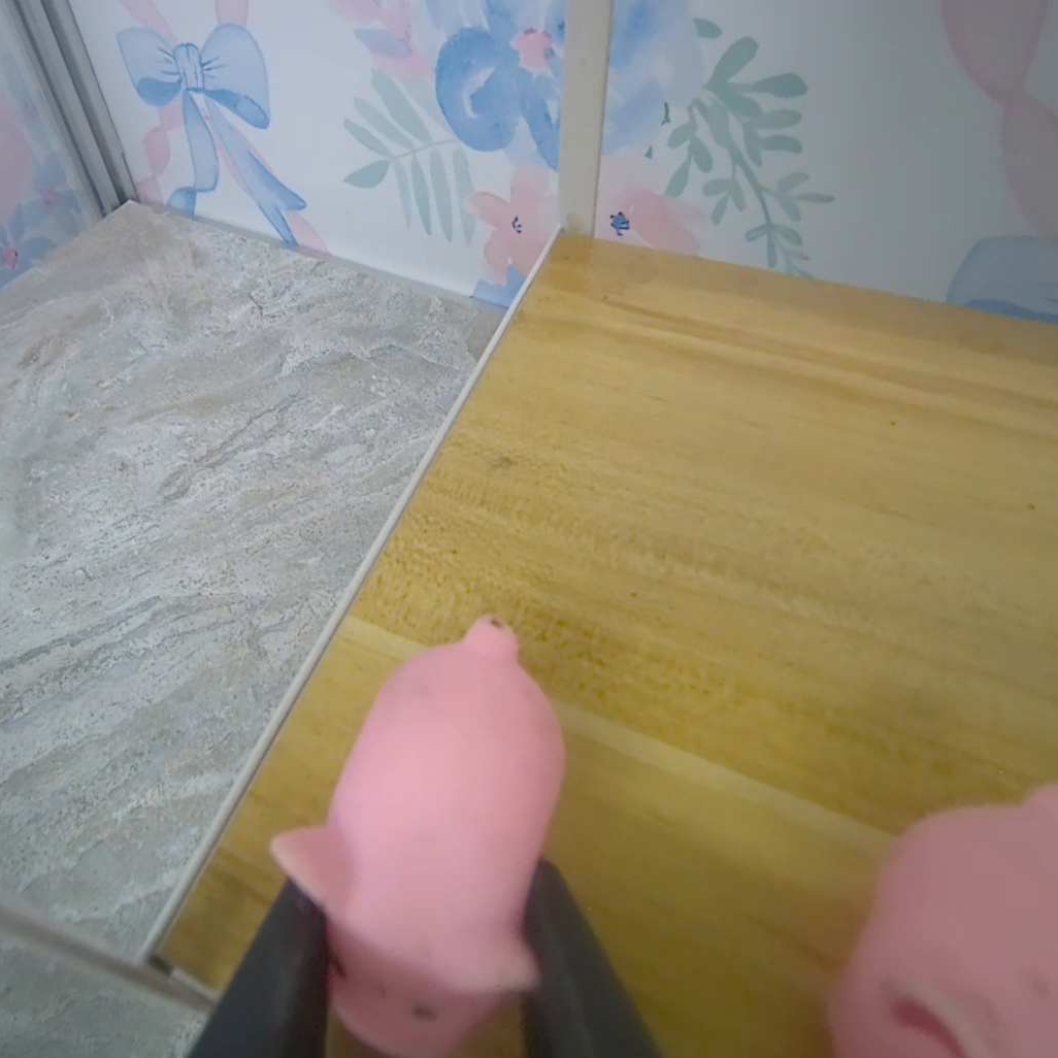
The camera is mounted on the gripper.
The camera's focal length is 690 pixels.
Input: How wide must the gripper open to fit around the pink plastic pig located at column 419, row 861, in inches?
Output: 1.2 inches
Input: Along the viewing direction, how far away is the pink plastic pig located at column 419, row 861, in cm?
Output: 7.9 centimeters
